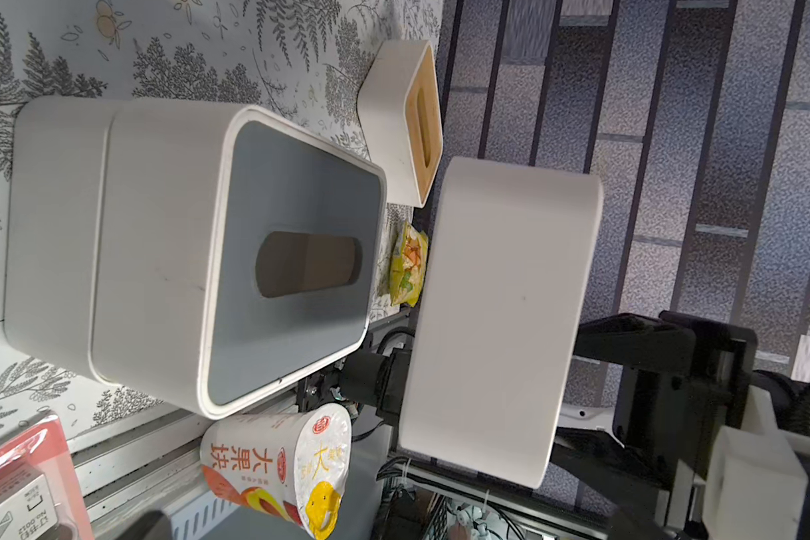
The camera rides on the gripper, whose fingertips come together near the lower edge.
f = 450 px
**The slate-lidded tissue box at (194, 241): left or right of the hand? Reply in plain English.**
Left, as far as I can tell.

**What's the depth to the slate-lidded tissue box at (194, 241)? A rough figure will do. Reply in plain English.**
It's roughly 170 mm from the lens.

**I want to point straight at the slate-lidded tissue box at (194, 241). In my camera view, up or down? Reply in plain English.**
Move up in the image.

